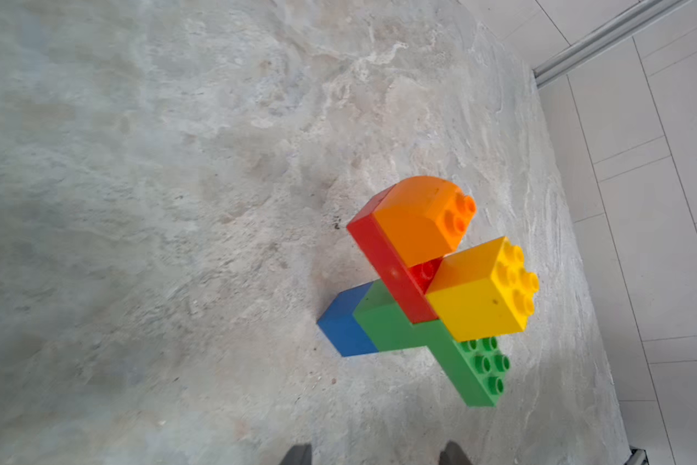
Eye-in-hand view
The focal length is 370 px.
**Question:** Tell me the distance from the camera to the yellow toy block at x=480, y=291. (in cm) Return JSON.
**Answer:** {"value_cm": 17}

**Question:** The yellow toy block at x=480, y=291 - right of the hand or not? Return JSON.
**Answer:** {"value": true}

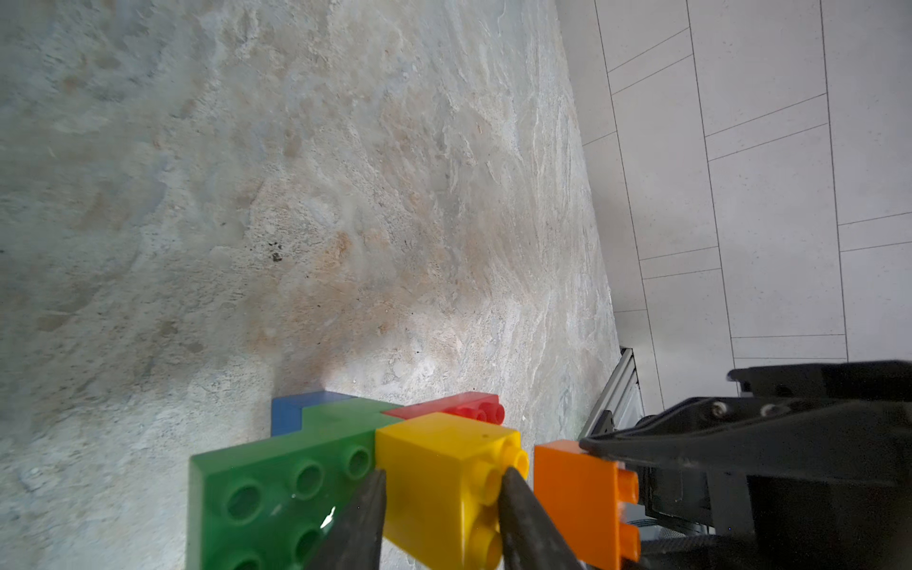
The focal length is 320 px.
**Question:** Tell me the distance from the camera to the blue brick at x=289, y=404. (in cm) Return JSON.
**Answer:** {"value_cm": 16}

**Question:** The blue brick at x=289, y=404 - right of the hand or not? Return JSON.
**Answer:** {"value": false}

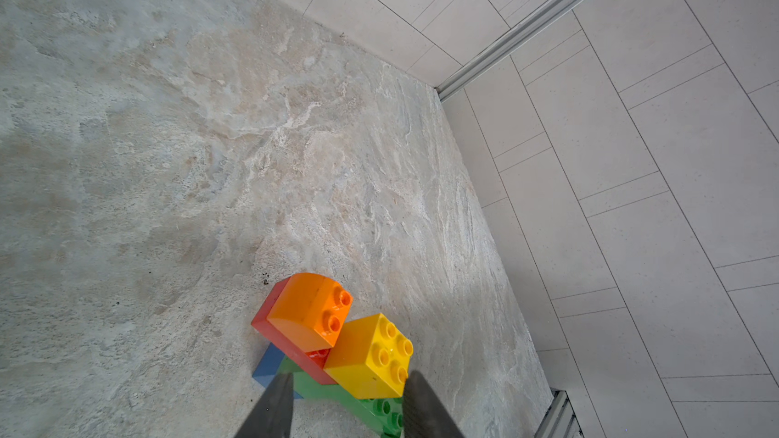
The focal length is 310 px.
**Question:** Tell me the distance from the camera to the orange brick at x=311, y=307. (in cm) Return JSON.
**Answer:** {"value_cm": 17}

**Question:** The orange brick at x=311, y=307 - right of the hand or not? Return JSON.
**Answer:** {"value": false}

